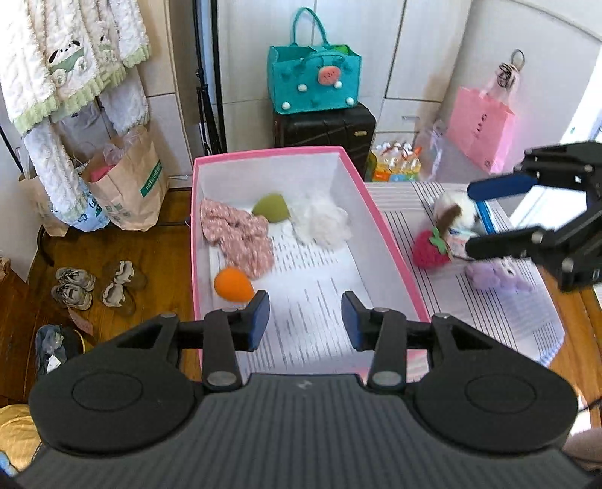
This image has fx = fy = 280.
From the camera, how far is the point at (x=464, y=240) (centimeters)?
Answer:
39.1 centimeters.
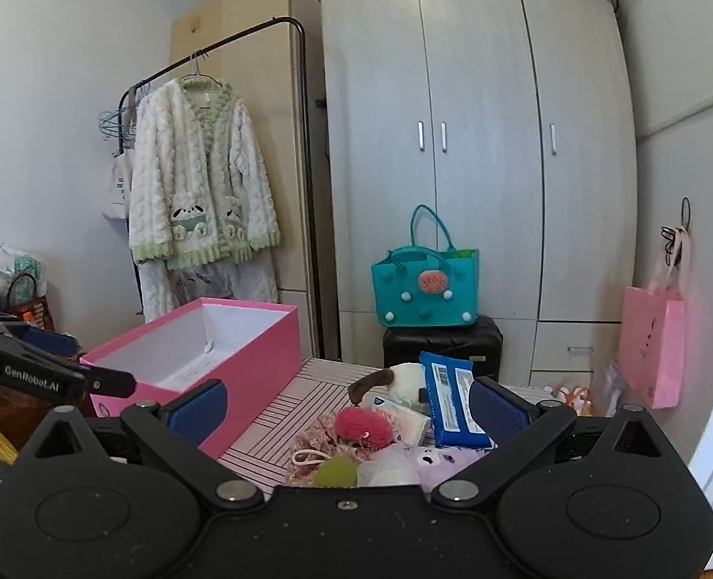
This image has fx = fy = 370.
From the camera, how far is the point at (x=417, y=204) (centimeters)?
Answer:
118.3 centimeters.
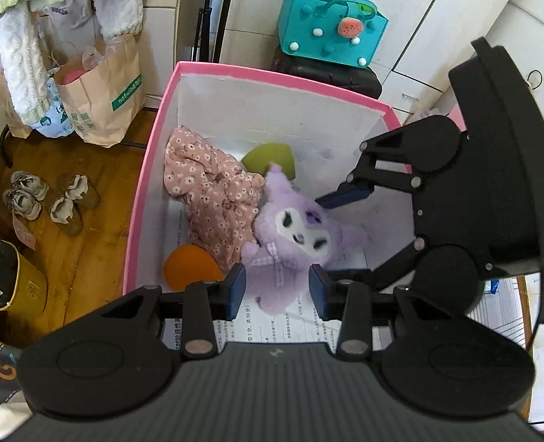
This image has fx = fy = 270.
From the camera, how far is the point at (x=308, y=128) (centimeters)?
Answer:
24.9 centimeters.
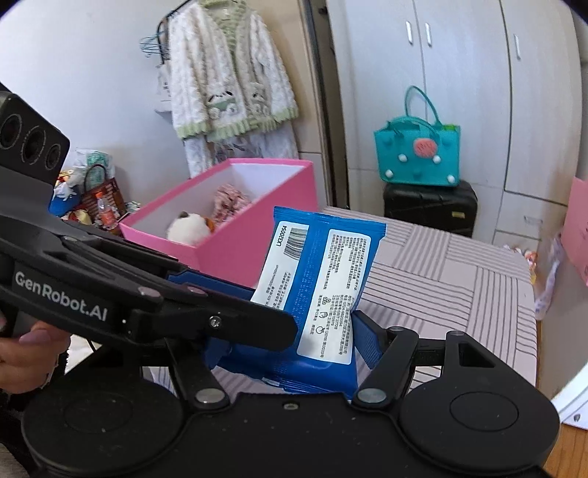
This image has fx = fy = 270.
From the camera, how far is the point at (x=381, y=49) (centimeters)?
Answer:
77.9 centimeters.
